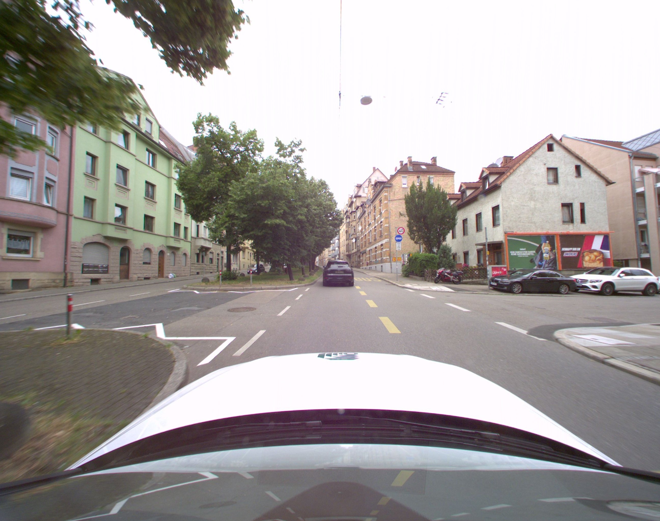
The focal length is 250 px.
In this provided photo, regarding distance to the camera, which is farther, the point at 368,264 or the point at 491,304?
the point at 368,264

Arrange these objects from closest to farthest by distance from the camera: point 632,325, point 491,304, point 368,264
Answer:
point 632,325 < point 491,304 < point 368,264

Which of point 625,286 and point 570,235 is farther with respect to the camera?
point 570,235

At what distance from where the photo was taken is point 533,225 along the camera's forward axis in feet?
59.9

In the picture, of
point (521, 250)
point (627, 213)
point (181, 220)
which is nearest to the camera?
point (521, 250)

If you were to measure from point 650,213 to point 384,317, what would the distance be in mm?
27358

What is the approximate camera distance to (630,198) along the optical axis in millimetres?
20649

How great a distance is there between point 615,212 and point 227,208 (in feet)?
106

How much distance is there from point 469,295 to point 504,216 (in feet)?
32.8

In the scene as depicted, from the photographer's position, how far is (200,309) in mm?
7957

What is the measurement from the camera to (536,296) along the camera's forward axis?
12.1 meters

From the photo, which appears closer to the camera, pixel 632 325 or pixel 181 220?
pixel 632 325

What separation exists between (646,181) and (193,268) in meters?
45.1

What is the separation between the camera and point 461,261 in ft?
79.7

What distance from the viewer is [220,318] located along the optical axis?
6723 mm

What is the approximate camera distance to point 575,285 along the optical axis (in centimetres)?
1395

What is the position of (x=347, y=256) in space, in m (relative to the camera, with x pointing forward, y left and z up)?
(68.41, -3.72, 0.72)

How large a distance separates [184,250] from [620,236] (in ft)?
143

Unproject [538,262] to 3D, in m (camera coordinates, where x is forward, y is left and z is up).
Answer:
(18.03, -14.92, -0.26)

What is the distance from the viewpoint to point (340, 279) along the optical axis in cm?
1441

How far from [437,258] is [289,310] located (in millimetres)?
14510

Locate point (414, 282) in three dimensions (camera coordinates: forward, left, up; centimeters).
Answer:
(1793, -577, -167)

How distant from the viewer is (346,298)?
32.9ft
